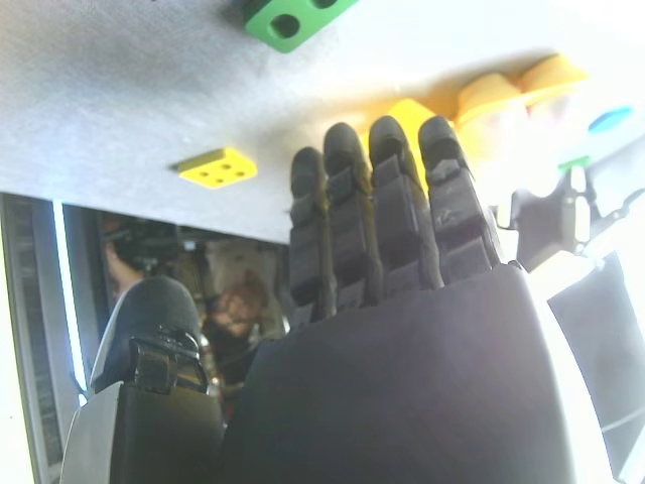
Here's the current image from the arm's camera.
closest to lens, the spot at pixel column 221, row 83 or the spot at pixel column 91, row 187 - the spot at pixel column 221, row 83
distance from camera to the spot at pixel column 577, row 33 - 19.1 cm
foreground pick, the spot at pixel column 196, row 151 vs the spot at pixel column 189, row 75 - the spot at pixel column 189, row 75
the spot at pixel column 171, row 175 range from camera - 23.2 cm
